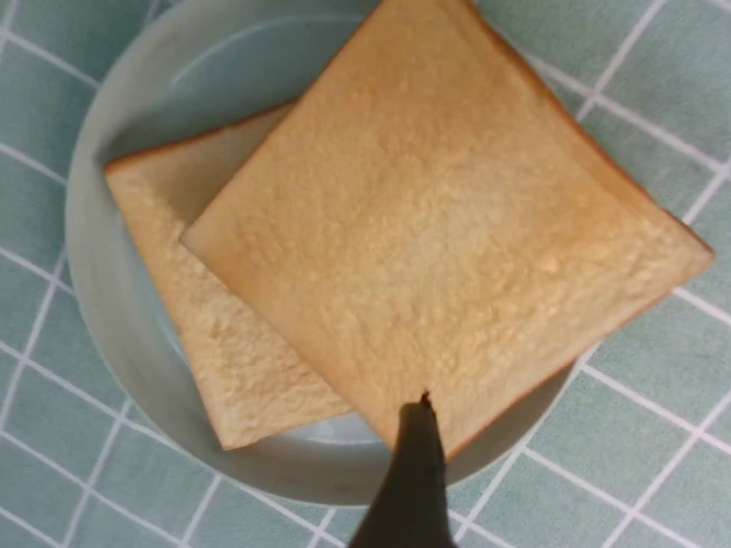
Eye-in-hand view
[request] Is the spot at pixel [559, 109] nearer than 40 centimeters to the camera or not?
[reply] yes
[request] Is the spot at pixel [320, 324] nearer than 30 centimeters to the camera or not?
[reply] yes
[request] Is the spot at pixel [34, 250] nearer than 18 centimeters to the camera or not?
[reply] no
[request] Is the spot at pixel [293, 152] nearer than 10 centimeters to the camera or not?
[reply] no
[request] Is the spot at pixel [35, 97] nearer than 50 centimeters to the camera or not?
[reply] yes
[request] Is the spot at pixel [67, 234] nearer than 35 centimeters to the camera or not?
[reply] yes
